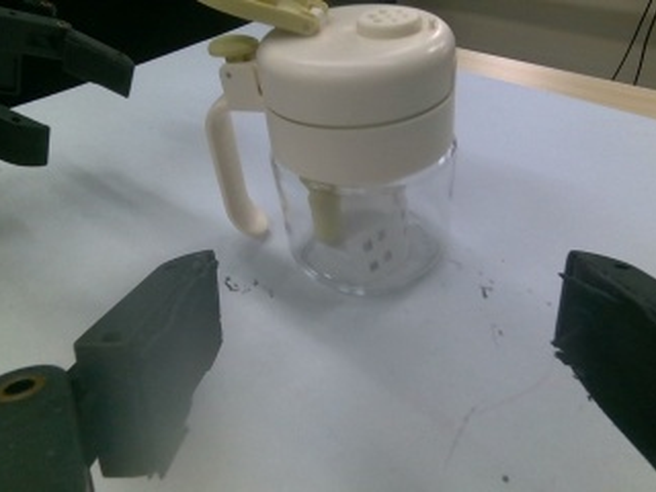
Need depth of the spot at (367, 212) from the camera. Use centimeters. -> 18.3 centimeters
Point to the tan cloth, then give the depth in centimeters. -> can't see any tan cloth
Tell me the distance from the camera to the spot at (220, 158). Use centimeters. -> 22.1 centimeters
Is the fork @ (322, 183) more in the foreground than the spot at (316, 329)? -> fork not found
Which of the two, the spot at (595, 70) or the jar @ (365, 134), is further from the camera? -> the spot at (595, 70)
